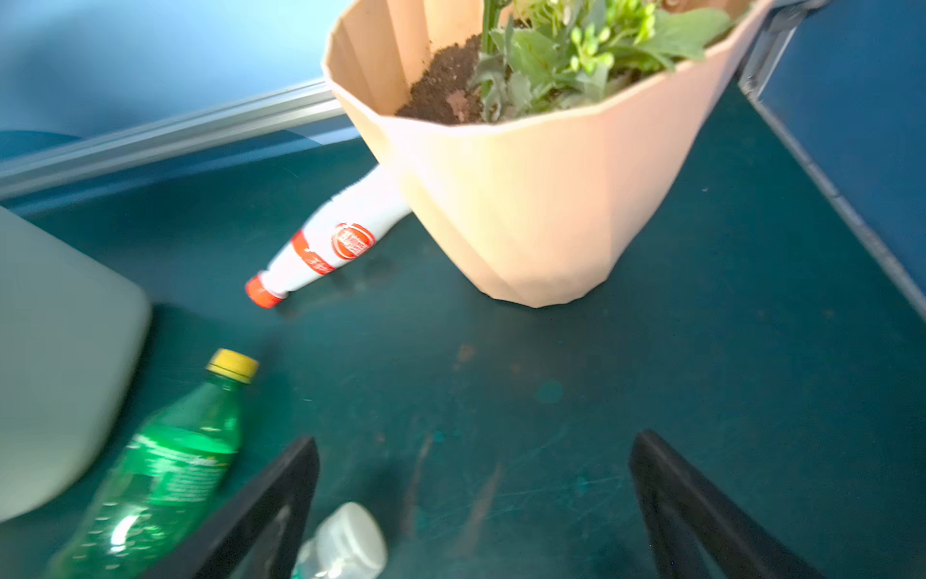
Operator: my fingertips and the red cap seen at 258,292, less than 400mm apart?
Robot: Yes.
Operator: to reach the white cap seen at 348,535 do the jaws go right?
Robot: No.
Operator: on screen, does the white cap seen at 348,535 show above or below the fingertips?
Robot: Below.
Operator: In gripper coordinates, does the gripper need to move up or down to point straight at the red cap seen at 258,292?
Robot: down
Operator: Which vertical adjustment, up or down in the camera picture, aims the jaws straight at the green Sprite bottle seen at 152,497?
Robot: down
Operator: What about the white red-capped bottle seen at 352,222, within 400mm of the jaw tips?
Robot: Yes.
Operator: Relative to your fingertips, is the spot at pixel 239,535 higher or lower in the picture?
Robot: Lower.
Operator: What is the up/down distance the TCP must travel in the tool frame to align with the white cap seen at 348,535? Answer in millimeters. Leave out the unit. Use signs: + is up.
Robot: -122
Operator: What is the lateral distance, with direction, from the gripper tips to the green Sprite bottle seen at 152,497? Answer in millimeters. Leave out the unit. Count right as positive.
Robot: -199
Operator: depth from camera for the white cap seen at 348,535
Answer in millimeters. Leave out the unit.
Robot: 182
